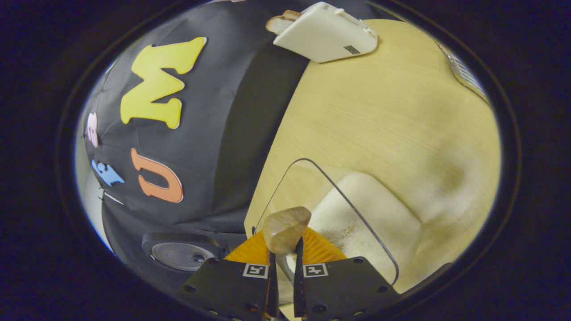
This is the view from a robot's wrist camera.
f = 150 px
point (301, 76)/the wooden spoon seen at (286, 230) farther from lens: point (301, 76)
depth at point (208, 140): 454 mm
point (259, 244) distance from viewpoint: 102 mm
depth reading for point (265, 258): 84 mm
distance camera to point (188, 209): 678 mm
the wooden spoon seen at (286, 230) distance from point (259, 244): 30 mm
depth reading for point (361, 135): 221 mm
distance point (265, 258) to point (188, 209): 801 mm
